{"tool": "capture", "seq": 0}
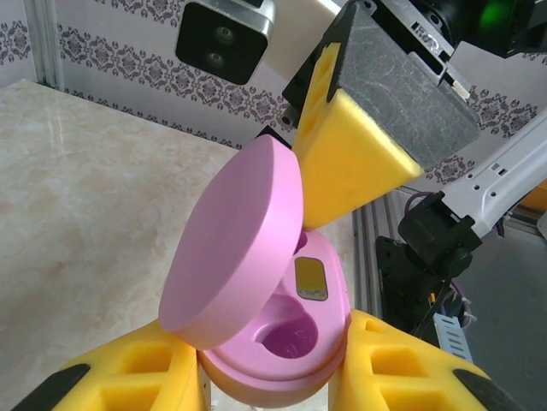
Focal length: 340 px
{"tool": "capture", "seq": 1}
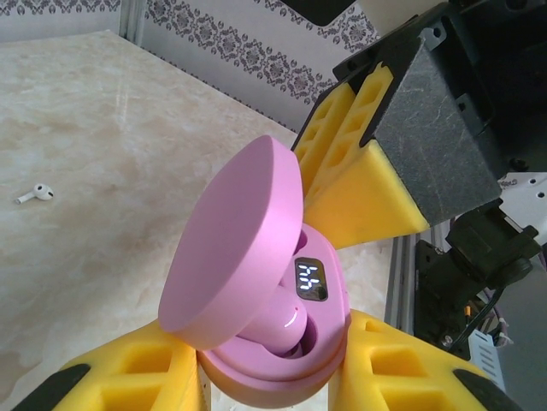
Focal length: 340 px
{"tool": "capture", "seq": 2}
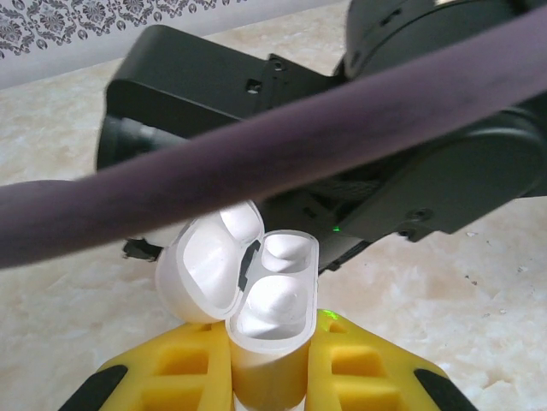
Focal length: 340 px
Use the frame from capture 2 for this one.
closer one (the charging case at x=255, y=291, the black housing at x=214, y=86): the charging case
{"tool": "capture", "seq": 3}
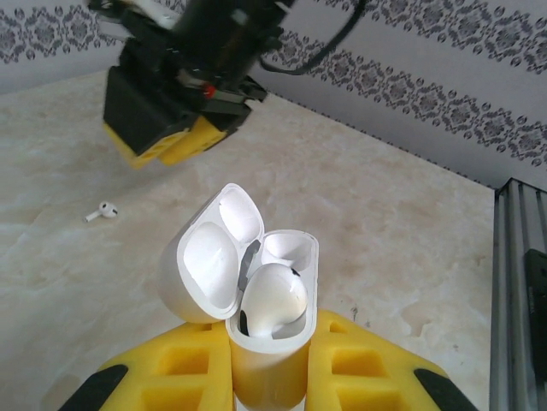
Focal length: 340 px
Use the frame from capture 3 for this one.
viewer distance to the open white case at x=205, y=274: 8.0 cm
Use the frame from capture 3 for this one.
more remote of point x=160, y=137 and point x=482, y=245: point x=482, y=245
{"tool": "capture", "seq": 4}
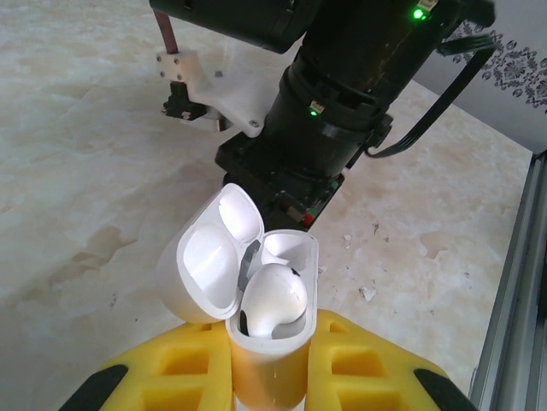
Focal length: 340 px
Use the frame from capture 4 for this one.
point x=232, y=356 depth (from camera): 7.5 cm
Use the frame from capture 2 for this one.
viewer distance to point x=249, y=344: 7.2 cm
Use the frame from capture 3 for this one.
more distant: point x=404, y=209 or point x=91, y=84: point x=91, y=84
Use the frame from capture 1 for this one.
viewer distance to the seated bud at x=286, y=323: 7.3 cm
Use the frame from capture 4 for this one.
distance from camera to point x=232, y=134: 37.1 cm
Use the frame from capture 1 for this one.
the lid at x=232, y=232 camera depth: 6.6 cm
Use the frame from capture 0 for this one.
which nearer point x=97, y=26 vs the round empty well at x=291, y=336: the round empty well at x=291, y=336
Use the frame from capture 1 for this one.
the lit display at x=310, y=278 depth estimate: 9.1 cm
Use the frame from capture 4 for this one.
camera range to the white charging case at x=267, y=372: 7.2 cm
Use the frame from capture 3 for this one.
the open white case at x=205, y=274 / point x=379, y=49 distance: 66.1 cm
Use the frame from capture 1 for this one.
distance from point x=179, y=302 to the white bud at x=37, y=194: 35.2 cm
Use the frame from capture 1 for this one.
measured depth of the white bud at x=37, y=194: 34.2 cm
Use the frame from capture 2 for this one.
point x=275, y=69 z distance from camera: 13.4 cm
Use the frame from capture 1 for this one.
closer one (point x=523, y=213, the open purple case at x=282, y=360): the open purple case at x=282, y=360
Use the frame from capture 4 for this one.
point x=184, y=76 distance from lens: 21.5 cm
